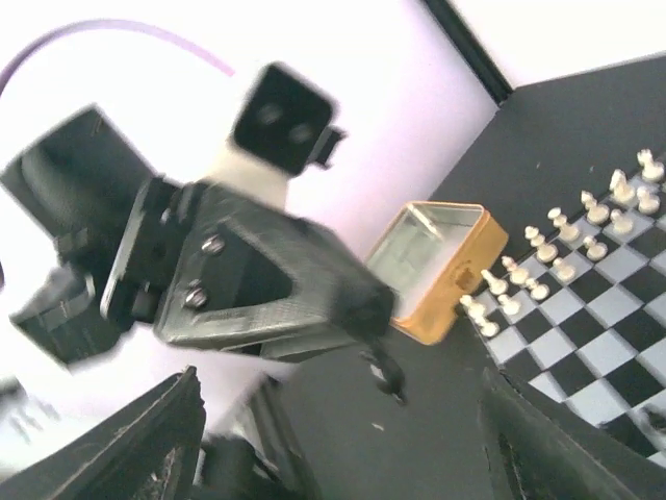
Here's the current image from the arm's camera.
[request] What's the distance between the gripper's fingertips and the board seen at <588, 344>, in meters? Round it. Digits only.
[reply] 0.33
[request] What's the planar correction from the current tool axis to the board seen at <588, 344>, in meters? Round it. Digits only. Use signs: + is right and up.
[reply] 0.22, -0.15
